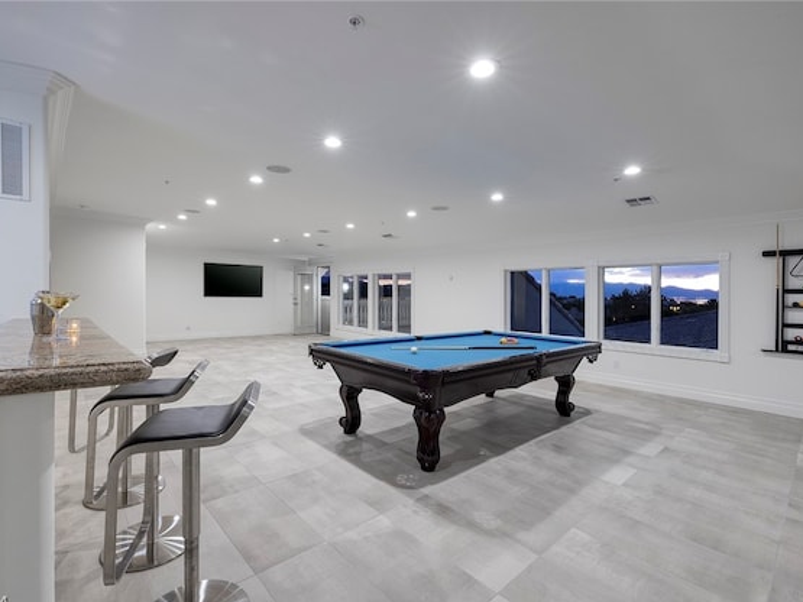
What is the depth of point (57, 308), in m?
1.803
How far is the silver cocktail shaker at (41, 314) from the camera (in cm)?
164.1
